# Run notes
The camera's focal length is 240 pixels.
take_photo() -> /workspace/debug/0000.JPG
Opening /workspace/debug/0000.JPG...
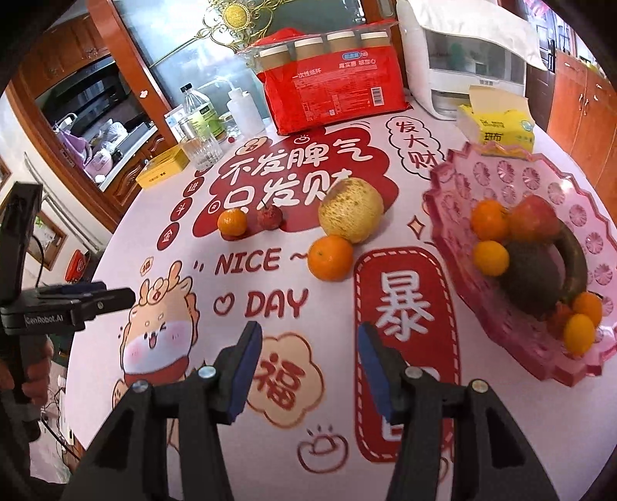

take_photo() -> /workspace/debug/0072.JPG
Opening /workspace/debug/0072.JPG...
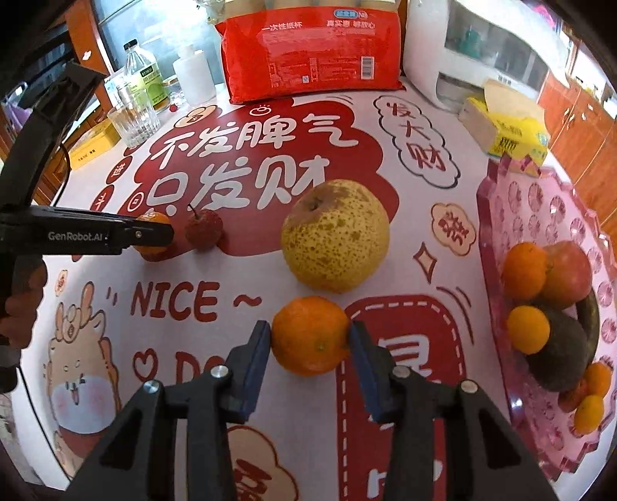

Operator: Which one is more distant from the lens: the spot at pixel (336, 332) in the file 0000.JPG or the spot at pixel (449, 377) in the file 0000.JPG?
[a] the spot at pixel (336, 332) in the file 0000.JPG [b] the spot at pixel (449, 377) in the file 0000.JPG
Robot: a
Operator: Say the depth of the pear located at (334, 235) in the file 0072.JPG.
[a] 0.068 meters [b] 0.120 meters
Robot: b
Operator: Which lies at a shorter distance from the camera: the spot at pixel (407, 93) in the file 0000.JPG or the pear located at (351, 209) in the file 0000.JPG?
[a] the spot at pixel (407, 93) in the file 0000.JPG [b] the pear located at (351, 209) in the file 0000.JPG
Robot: b
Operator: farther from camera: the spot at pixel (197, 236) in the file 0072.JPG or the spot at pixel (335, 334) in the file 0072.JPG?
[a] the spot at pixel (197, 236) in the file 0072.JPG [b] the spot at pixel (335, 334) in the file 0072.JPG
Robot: a
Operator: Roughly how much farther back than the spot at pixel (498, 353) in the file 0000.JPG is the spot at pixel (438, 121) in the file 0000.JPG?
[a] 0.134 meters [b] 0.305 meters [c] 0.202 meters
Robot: c
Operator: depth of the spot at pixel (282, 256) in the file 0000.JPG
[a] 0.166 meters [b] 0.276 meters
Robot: b
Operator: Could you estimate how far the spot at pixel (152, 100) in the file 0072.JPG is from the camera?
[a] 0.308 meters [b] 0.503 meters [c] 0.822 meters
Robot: a
